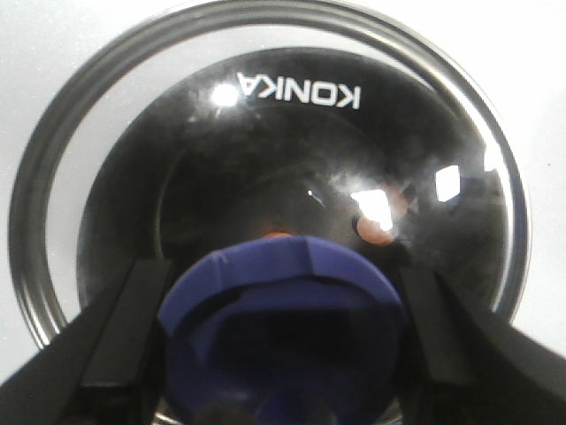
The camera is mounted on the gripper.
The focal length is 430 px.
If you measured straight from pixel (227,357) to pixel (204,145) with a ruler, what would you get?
about 3.9 in
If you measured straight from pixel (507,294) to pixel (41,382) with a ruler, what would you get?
about 5.9 in
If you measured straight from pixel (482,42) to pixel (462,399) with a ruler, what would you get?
about 9.6 in
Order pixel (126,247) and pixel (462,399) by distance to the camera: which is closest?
pixel (462,399)
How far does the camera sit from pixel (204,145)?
about 6.3 in
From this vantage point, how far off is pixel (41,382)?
about 2.4 in
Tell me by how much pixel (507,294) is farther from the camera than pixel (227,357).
about 3.2 in
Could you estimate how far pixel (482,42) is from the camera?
about 10.1 in
